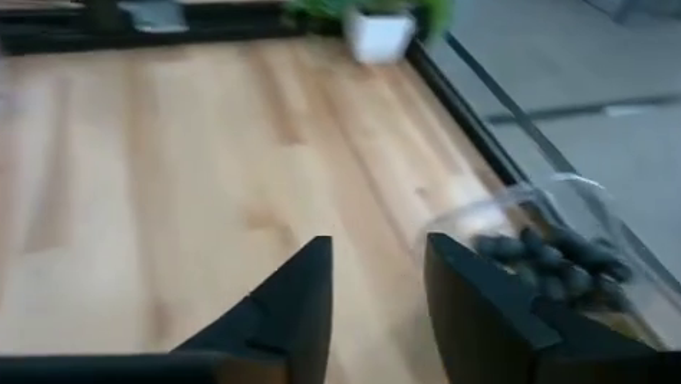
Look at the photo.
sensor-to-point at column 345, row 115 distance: 53 cm
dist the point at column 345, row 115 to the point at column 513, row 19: 256 cm
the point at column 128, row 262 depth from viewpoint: 37 cm
